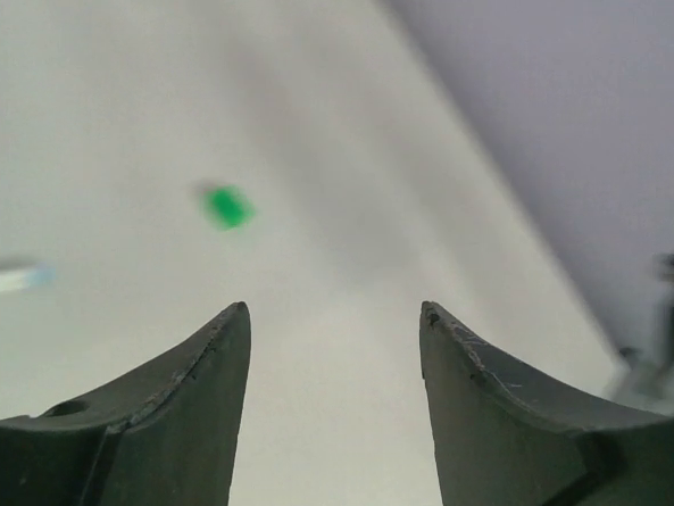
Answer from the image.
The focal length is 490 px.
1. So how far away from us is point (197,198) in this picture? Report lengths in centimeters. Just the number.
38.5
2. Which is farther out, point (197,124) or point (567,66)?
point (567,66)
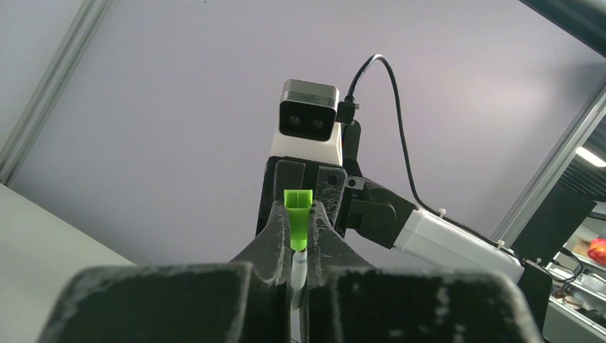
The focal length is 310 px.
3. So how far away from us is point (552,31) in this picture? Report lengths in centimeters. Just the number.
65.9
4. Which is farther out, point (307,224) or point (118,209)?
point (118,209)
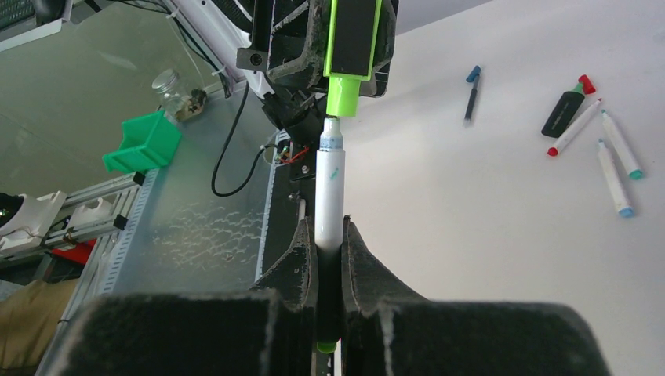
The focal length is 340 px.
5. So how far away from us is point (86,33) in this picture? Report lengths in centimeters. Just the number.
91.3
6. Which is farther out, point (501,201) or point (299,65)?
point (501,201)
